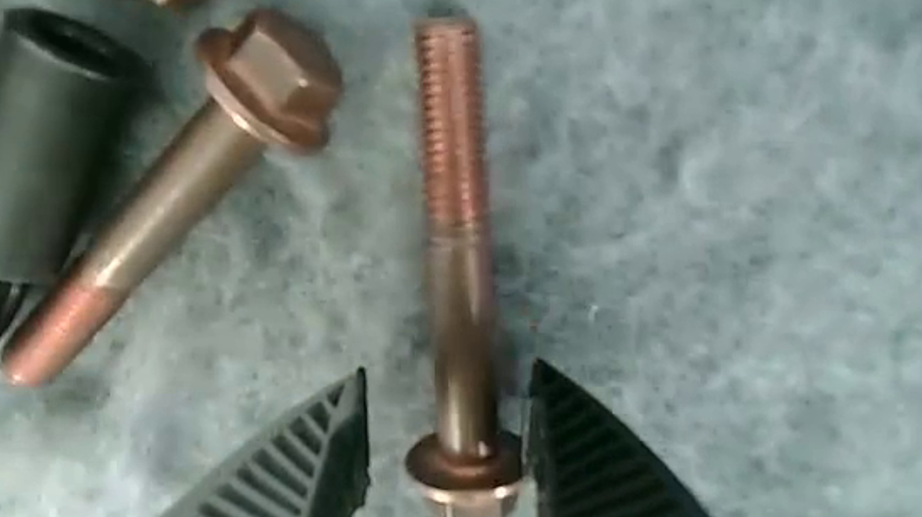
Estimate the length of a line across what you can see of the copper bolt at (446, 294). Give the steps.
Physical size ≈ 7.7 cm
Edges: (421, 23), (467, 511)
Apparent size = √((467 − 421)² + (511 − 23)²) = 490 px
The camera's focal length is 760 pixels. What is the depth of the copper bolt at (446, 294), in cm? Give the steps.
Depth = focal length × physical size ÷ apparent size = 760 × 7.7 ÷ 490 = 11.9 cm
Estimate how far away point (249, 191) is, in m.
0.125
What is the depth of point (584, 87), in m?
0.115
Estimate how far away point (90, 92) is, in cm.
11.2
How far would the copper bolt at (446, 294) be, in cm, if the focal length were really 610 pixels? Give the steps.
Depth = focal length × physical size ÷ apparent size = 610 × 7.7 ÷ 490 = 9.6 cm
